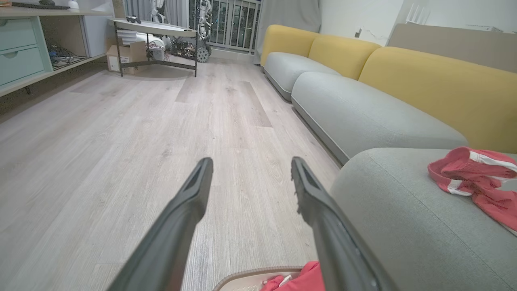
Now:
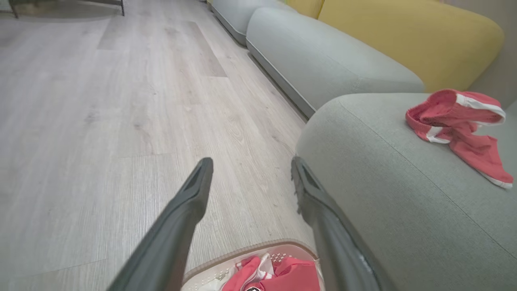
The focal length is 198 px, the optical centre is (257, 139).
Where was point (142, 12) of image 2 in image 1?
[209, 74]
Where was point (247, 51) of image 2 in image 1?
[291, 105]
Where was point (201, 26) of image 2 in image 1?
[254, 84]
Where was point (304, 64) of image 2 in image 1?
[342, 119]
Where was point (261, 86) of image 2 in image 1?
[302, 137]
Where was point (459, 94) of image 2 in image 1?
[472, 151]
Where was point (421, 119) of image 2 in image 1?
[441, 172]
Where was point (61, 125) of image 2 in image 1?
[145, 156]
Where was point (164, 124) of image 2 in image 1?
[219, 162]
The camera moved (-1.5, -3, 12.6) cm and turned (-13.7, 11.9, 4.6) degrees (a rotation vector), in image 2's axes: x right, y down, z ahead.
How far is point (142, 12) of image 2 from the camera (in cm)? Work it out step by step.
Match in image 1: (209, 74)
Lens distortion: small
Corrected for the turn = (209, 74) rotated by (13.7, -11.9, -4.6) degrees = (144, 14)
Parallax in x = 144 - 142 = 2 px, too small to triangulate
Estimated depth ≈ 191.4 cm
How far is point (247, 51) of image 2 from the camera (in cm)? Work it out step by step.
Match in image 1: (291, 105)
Lens distortion: small
Corrected for the turn = (291, 105) rotated by (13.7, -11.9, -4.6) degrees = (245, 53)
Parallax in x = 245 - 247 = -2 px, too small to triangulate
Estimated depth ≈ 169.6 cm
